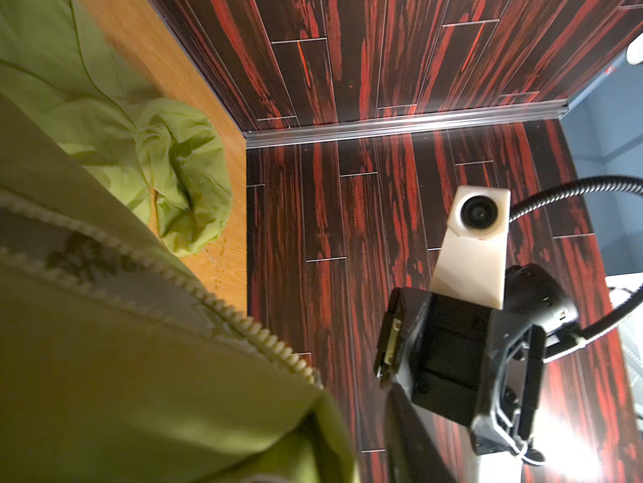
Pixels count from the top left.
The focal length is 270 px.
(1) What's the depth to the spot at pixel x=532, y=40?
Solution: roughly 53.5 cm
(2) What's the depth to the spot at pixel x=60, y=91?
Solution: roughly 27.2 cm
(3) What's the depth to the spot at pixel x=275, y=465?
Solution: roughly 6.3 cm
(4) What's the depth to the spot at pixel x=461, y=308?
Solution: roughly 17.1 cm
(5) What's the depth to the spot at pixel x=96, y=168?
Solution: roughly 27.7 cm
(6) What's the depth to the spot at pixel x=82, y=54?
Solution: roughly 29.4 cm
